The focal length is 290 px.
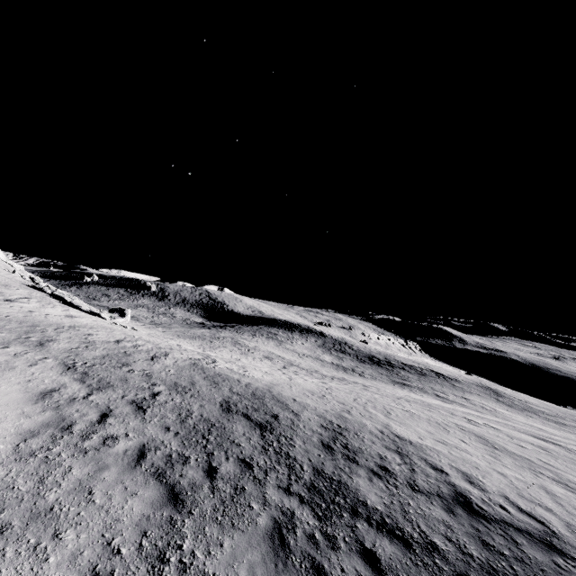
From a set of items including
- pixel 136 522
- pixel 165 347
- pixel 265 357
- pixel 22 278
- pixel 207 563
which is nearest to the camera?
pixel 207 563

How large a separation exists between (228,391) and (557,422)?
52544 millimetres

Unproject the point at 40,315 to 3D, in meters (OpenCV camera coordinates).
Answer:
(-14.11, 1.56, 16.39)

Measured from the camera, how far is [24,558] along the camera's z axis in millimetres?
4621

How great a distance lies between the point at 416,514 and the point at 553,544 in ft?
11.4

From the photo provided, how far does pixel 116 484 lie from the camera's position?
6461mm

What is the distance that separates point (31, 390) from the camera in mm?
9070

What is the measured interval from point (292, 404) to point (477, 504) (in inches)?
277

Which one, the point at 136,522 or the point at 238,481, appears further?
the point at 238,481

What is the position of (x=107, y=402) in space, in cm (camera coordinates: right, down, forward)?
(-601, 382, 959)

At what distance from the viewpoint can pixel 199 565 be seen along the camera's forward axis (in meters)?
5.16

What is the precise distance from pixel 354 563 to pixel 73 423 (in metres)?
7.95

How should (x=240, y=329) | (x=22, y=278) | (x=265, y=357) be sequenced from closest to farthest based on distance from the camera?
(x=22, y=278), (x=265, y=357), (x=240, y=329)

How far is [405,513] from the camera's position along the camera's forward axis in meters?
7.38

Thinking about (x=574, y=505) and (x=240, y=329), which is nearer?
(x=574, y=505)

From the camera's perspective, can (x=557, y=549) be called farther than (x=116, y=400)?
No

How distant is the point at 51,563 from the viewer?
15.3ft

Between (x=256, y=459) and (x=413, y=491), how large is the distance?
183 inches

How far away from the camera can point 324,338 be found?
79500 millimetres

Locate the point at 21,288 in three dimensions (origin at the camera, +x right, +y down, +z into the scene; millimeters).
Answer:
(-19950, 34, 21531)

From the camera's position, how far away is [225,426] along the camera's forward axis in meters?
9.80

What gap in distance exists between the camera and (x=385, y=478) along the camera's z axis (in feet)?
28.5

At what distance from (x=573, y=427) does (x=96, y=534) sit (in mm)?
57390
